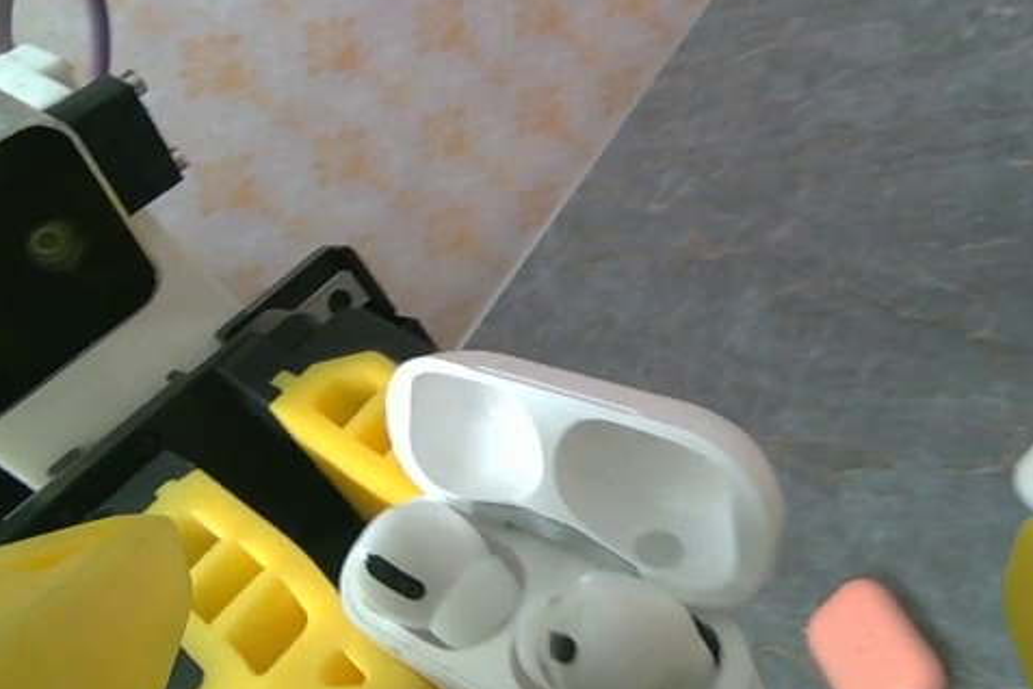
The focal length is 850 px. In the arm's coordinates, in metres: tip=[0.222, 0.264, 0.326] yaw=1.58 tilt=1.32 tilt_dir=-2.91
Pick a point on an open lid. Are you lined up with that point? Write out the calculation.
Open lid: at (585, 469)
Going straight down, the gripper lands at: (641, 576)
Error right in the picture: about -0.002 m
Error up in the picture: about 0.011 m
Picture right, in the arm's axes = (cos(yaw), sin(yaw)) = (cos(1.58), sin(1.58)) = (-0.009, 1.000)
Picture up, in the arm's axes = (-sin(yaw), cos(yaw)) = (-1.000, -0.009)
Move = error right * picture right + error up * picture up = -0.002 * (-0.009, 1.000) + 0.011 * (-1.000, -0.009) = (-0.011, -0.002) m
Goal = tip + move = (0.222, 0.264) + (-0.011, -0.002) = (0.211, 0.262) m
Distance to move = sqrt((-0.011)^2 + (-0.002)^2) = 0.011 m
Lined up (within 0.02 m)? 0.011 < 0.02, so yes
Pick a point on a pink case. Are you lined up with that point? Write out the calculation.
Pink case: at (873, 655)
Going straight down, the gripper lands at: (641, 576)
Error right in the picture: about -0.098 m, after correcting for the viewing angle (in raw pixels, the point is right of the landing spot)
Error up in the picture: about 0.085 m, after correcting for the viewing angle (in raw pixels, the point is below the landing spot)
Picture right, in the arm's axes = (cos(yaw), sin(yaw)) = (cos(1.58), sin(1.58)) = (-0.009, 1.000)
Picture up, in the arm's axes = (-sin(yaw), cos(yaw)) = (-1.000, -0.009)
Move = error right * picture right + error up * picture up = -0.098 * (-0.009, 1.000) + 0.085 * (-1.000, -0.009) = (-0.084, -0.099) m
Goal = tip + move = (0.222, 0.264) + (-0.084, -0.099) = (0.138, 0.165) m
Distance to move = sqrt((-0.084)^2 + (-0.099)^2) = 0.130 m
Lined up (within 0.02 m)? 0.130 >= 0.02, so no
